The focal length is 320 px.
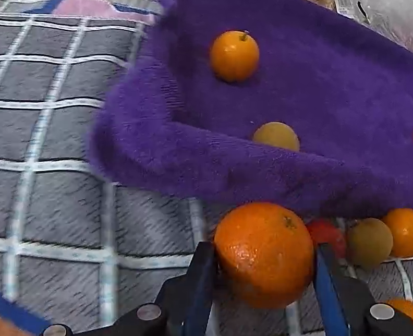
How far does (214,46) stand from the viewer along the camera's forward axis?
0.19 metres

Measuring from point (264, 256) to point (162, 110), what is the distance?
6.6 centimetres

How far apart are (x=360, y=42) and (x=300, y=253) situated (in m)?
0.28

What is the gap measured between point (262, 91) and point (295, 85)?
0.04 m

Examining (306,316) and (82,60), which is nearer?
(306,316)

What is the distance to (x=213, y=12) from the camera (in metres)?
0.24

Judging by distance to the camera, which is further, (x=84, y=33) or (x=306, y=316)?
(x=84, y=33)

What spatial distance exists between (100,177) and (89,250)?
35 millimetres

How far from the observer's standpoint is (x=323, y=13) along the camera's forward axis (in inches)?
10.72

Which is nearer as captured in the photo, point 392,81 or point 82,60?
point 82,60

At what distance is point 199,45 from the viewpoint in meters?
0.21

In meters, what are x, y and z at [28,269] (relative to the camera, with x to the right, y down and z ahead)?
(-0.072, 0.039, 0.108)

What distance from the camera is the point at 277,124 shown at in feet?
0.54

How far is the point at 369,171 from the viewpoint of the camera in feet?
0.48

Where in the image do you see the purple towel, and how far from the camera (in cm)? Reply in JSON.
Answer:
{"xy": [321, 99], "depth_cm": 23.0}

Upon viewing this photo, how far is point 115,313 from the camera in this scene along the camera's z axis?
11.0cm

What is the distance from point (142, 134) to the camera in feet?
0.41

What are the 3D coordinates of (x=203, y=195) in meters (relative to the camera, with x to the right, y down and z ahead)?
(-0.001, 0.013, 0.148)
